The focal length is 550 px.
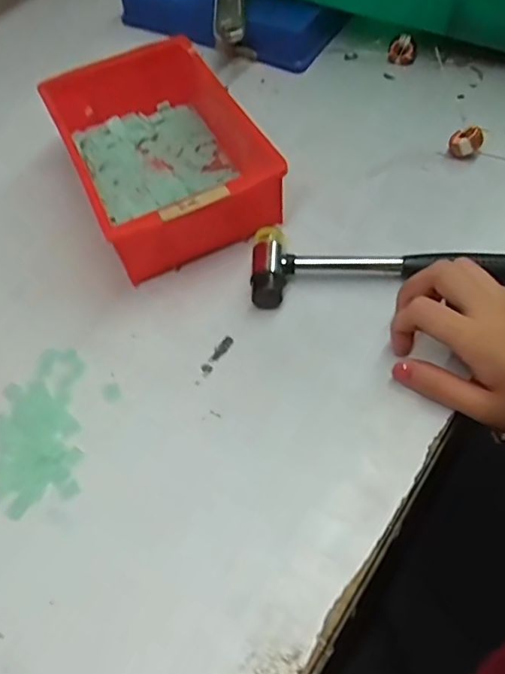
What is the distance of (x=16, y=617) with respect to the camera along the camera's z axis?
29.1 cm

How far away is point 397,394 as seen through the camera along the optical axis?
0.347m

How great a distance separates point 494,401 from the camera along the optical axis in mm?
311

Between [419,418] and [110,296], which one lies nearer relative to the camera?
[419,418]

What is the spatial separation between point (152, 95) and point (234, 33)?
0.102 meters

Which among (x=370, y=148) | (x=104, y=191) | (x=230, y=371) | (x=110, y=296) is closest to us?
(x=230, y=371)

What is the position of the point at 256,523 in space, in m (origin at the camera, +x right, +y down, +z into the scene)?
(0.002, 0.106, 0.311)

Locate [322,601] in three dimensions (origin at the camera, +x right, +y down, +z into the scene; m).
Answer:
(0.036, 0.138, 0.285)

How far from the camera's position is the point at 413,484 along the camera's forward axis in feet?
1.028

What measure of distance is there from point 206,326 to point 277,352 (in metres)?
0.054

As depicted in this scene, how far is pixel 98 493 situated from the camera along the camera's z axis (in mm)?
325

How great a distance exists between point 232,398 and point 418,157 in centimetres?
26.5

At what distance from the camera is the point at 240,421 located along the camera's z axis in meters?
0.346

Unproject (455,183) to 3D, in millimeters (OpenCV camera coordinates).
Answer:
(166, -124, 448)

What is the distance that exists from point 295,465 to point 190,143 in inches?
11.92

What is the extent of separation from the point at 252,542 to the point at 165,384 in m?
0.117

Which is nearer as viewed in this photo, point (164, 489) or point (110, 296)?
point (164, 489)

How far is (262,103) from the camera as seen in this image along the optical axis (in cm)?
52.6

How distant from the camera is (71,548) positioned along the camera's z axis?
30.8cm

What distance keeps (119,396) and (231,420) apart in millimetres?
77

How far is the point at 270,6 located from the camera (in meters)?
0.541

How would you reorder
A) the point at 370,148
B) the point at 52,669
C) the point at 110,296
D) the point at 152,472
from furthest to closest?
the point at 370,148 > the point at 110,296 > the point at 152,472 > the point at 52,669

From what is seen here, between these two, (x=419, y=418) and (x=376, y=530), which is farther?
(x=419, y=418)
